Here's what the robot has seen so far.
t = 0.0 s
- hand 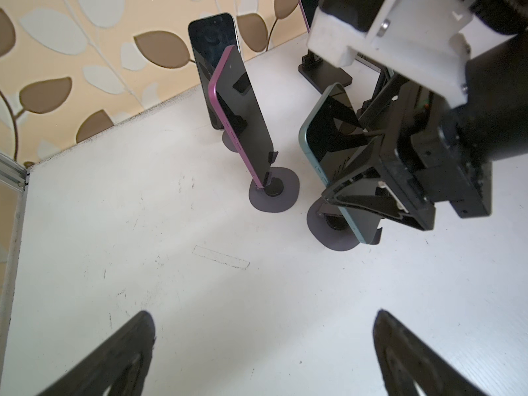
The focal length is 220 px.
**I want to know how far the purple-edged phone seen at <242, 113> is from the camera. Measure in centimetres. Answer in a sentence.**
The purple-edged phone seen at <242, 113> sits about 23.6 cm away.

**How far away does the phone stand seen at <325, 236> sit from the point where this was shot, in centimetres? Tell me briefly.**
Roughly 31.0 cm from the viewpoint.

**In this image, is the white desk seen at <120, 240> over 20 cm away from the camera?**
yep

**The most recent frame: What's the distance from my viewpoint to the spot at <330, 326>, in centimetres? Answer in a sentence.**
The spot at <330, 326> sits about 25.9 cm away.

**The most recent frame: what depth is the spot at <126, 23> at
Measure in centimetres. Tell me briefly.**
Somewhere near 44.2 cm.

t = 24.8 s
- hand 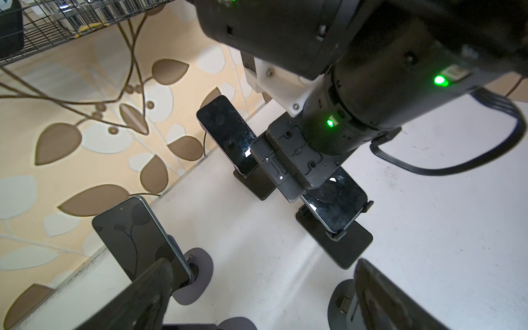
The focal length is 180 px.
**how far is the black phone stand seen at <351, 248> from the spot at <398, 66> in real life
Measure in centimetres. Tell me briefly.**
approx 28.8 cm

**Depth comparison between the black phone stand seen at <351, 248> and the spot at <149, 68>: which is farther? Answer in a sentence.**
That's the spot at <149, 68>.

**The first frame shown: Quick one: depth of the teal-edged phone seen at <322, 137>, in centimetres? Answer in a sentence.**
It's roughly 18.0 cm from the lens.

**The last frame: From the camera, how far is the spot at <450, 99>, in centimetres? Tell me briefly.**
Close to 7.3 cm.

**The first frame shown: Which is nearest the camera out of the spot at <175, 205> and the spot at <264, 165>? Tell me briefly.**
Should be the spot at <264, 165>.

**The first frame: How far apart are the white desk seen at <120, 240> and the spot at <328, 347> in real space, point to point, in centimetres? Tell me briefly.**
approx 34.3 cm

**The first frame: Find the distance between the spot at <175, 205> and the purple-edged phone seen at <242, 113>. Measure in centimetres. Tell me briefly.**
Around 21.8 cm, point to point.

